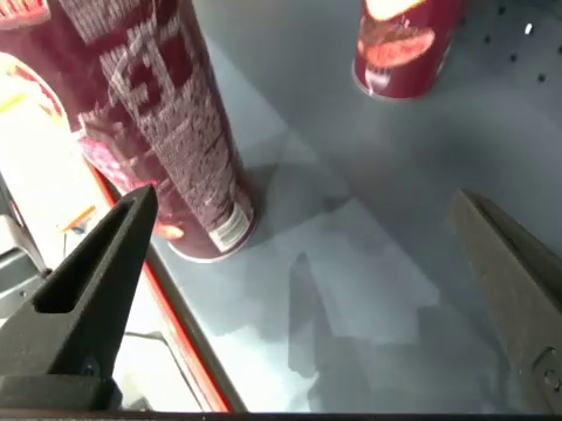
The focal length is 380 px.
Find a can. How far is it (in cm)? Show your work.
Location: (406, 27)
Opposite edges: (357, 49), (447, 49)
Size in pixels = 447 − 357 = 90 px
Actual size ≈ 6.0 cm
Depth = focal length × actual size / size in pixels = 380 × 6.0 / 90 = 25.3 cm
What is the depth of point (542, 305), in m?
0.079
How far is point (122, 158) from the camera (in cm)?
14.2
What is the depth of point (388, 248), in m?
0.254
